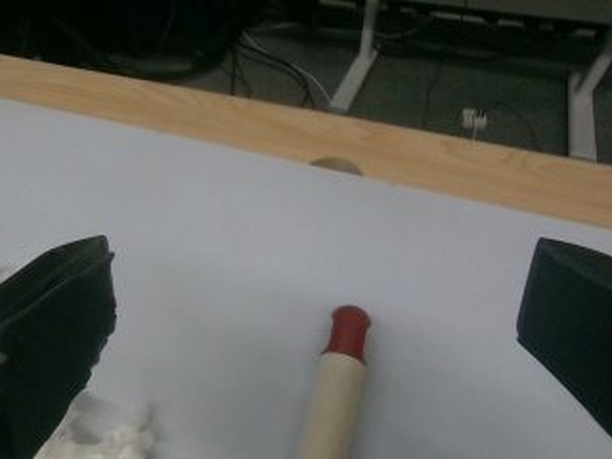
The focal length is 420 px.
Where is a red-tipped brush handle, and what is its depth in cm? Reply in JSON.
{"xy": [339, 377], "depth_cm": 19.9}
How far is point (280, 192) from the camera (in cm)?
30.9
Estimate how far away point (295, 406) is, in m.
0.21
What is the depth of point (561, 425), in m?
0.20
